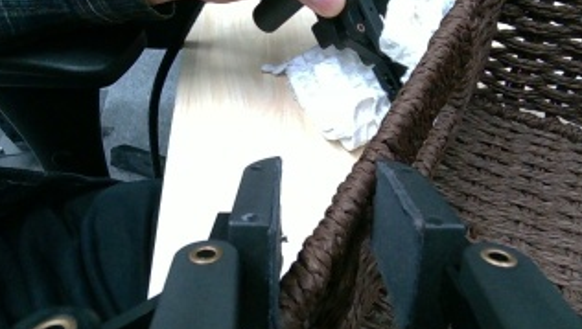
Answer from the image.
range offset the point at (380, 103) behind the point at (509, 276) ... 188mm
distance camera to the point at (105, 147) ... 1149mm
the point at (509, 326) distance from lens ... 54mm
the point at (247, 258)–the point at (105, 147) distance ... 1198mm
the point at (247, 258) depth value ... 75mm
viewer distance to the point at (470, 204) ... 234mm
straight-line distance the point at (28, 90) to the point at (470, 204) ... 357mm
3D distance between the point at (509, 326) and the point at (509, 276) ... 12mm
